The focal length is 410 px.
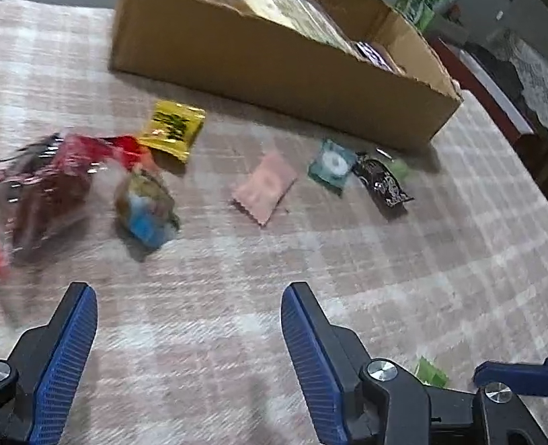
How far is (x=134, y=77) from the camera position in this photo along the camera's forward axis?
227 mm

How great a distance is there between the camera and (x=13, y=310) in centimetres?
12.6

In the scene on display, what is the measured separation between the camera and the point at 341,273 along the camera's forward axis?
0.713 ft

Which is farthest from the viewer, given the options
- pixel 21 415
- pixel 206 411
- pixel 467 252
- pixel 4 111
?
pixel 467 252

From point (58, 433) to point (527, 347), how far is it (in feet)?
1.015

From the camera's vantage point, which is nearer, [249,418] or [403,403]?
[403,403]

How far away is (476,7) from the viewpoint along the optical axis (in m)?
1.007

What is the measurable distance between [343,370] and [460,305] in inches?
7.63

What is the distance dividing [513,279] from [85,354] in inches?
12.52

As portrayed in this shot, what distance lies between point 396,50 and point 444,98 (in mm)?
123

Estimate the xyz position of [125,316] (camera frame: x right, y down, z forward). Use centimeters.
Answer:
(-5.5, 3.7, 14.9)

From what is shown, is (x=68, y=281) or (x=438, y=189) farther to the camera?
(x=438, y=189)

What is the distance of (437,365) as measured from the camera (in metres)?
0.210

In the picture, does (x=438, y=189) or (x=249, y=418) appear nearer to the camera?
(x=249, y=418)

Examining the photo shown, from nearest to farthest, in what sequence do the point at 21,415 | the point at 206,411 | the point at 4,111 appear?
the point at 21,415 < the point at 206,411 < the point at 4,111

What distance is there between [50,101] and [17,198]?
0.088m

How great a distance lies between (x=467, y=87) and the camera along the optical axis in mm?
847

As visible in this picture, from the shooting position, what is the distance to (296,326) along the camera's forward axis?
114 millimetres

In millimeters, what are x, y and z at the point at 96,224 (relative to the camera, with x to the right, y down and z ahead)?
(-75, 2, 164)

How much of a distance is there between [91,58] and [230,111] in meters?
0.094

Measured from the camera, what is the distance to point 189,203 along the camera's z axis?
0.196 meters

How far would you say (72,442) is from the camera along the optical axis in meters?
0.112

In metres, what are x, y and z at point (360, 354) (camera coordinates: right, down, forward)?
(0.022, 0.032, 0.095)
